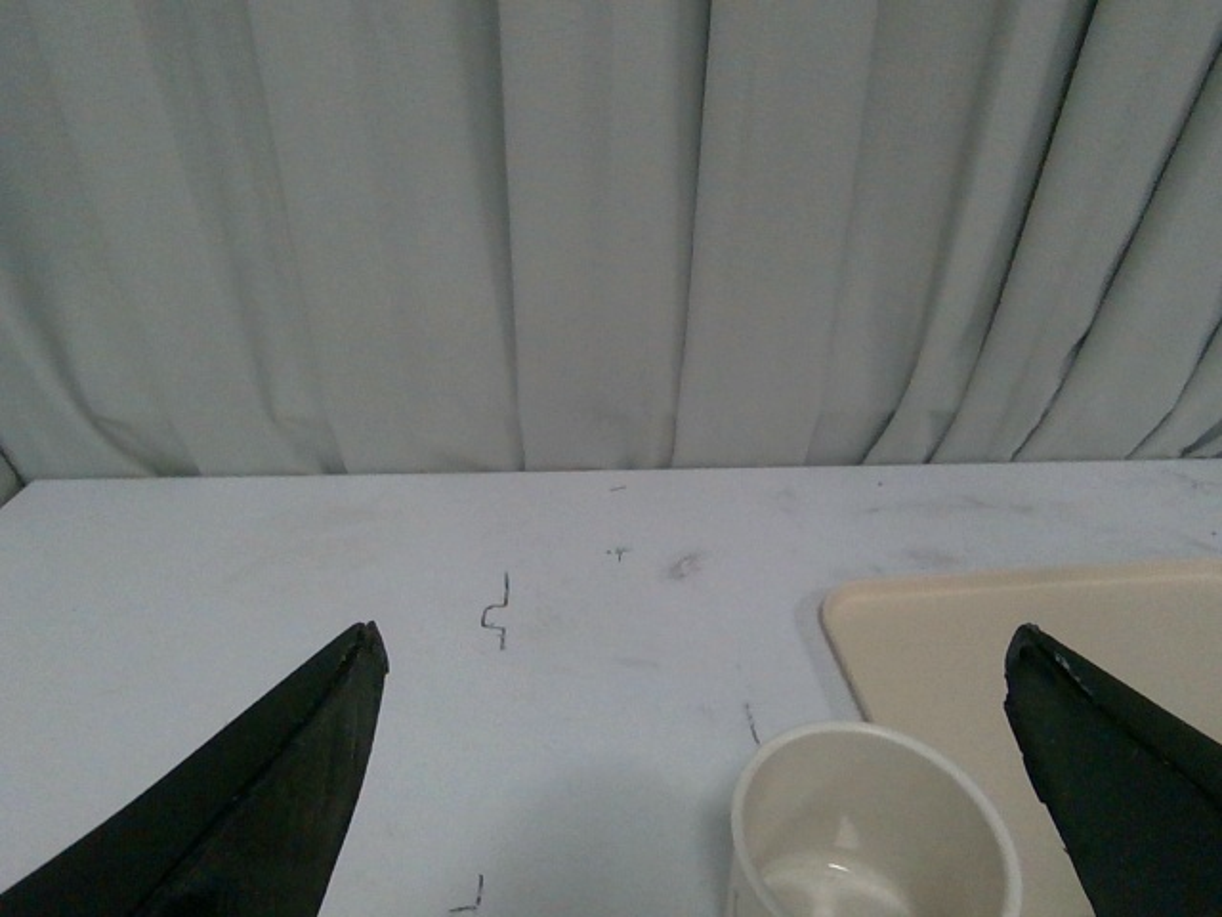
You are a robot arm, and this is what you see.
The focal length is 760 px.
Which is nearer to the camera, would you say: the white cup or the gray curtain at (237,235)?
The white cup

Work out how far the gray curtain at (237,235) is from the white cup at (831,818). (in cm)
About 48.0 centimetres

